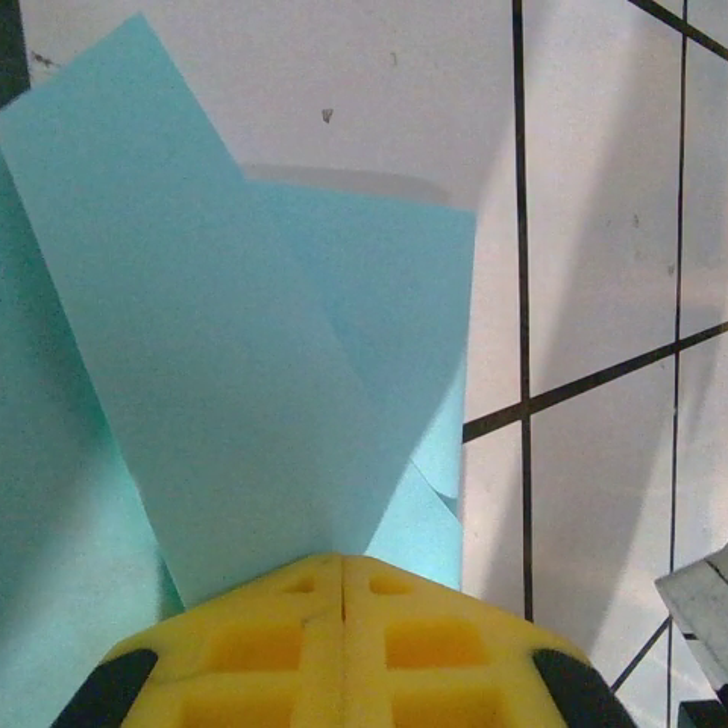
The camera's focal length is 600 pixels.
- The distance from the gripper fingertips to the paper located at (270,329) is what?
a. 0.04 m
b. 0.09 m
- a.
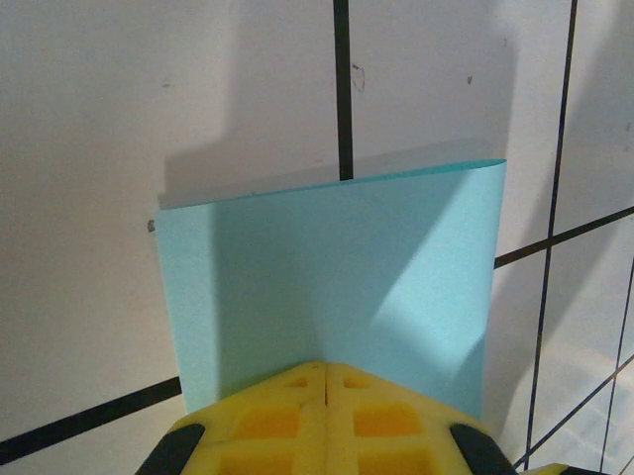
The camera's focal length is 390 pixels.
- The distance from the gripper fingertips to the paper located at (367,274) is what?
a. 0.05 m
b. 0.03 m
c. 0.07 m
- b.
